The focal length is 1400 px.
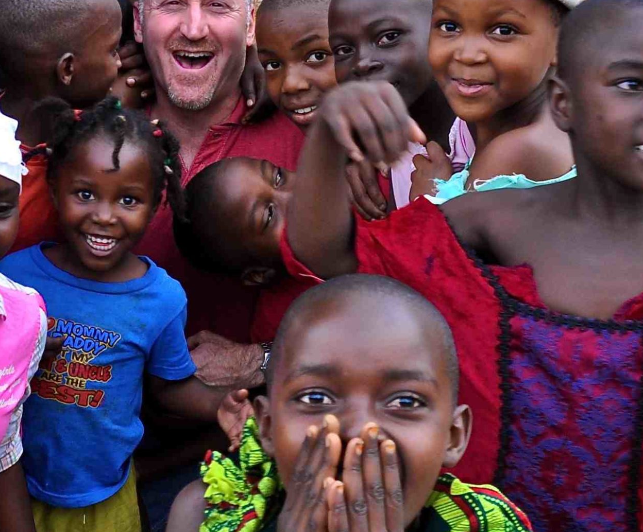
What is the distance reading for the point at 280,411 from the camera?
1849 millimetres

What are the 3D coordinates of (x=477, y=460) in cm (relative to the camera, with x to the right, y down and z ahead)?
(24, 30, 217)

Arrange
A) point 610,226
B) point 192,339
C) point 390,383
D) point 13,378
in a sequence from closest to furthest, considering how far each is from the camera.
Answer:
point 390,383 < point 610,226 < point 13,378 < point 192,339

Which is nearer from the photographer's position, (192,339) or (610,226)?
(610,226)

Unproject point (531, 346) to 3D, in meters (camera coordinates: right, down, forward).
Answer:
(0.31, 0.12, 2.11)

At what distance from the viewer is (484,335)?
212cm

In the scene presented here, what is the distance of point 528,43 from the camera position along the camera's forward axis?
2.48 meters

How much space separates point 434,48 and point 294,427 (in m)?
0.96

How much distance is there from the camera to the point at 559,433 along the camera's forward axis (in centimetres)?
213

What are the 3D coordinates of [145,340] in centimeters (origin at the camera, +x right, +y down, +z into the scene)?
(-36, 15, 288)

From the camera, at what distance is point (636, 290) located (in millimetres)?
2121

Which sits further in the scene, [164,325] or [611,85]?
[164,325]

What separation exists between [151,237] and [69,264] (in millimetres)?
441

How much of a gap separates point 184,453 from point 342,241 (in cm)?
111

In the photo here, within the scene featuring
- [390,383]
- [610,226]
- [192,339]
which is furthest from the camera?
[192,339]

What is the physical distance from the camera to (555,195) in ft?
7.28

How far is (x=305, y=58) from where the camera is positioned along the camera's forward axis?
335 cm

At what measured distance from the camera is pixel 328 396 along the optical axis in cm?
183

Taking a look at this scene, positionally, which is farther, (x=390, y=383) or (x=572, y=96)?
(x=572, y=96)

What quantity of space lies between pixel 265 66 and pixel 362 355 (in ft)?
5.69

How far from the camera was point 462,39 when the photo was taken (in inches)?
97.8

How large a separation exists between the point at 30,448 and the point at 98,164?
1.98 feet

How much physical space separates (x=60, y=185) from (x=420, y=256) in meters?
1.02
